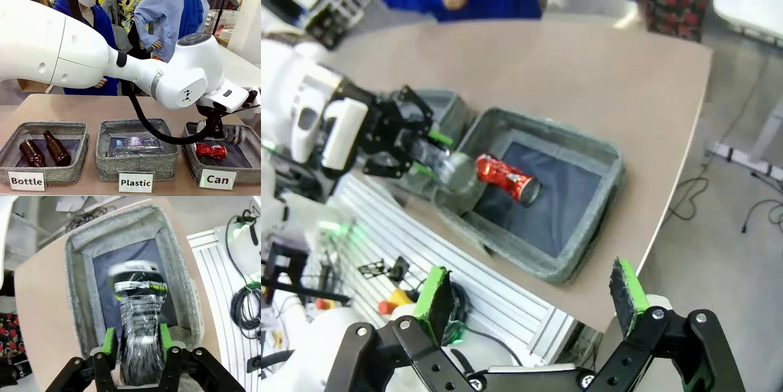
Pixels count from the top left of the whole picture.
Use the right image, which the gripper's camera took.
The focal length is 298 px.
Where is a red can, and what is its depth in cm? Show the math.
Pixel: (506, 179)
Edge pixels: (501, 188), (512, 166)
Size in pixels = √((512 - 501)² + (188 - 166)²) = 25 px
Physical size ≈ 4.3 cm
Distance from the camera = focal length × physical size / size in pixels = 298 × 4.3 / 25 = 51.3 cm
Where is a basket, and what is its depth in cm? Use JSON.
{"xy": [603, 192], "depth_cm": 41.0}
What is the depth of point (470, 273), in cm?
70.6
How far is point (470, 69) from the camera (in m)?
0.737
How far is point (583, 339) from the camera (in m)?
1.185
